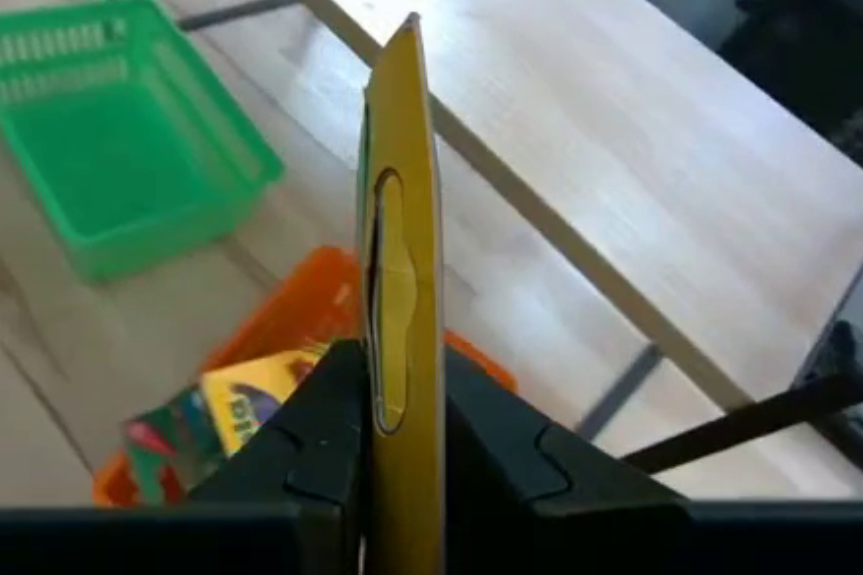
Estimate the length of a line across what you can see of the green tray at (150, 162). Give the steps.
Actual size ≈ 15.1 cm
Edge pixels: (62, 6), (194, 245)
Size in pixels = √((194 - 62)² + (245 - 6)²) = 273 px
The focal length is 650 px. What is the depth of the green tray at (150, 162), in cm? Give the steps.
Distance = focal length · actual size / size in pixels = 650 · 15.1 / 273 = 36.0 cm
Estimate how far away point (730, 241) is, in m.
0.252
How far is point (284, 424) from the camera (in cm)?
7.5
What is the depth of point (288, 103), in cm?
44.2
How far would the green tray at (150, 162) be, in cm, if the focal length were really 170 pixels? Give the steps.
Distance = focal length · actual size / size in pixels = 170 · 15.1 / 273 = 9.4 cm
